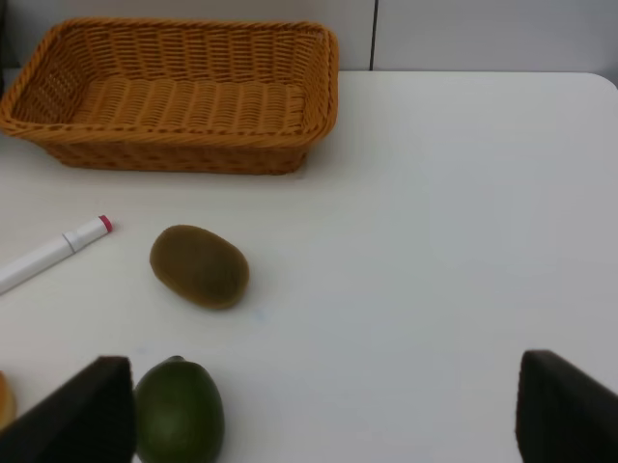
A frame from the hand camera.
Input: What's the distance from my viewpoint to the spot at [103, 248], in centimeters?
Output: 48.8 cm
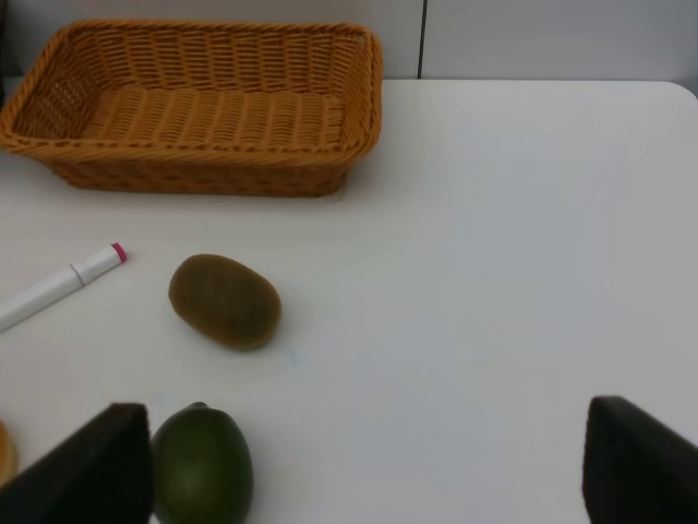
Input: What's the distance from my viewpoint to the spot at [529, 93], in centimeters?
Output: 65.6 cm
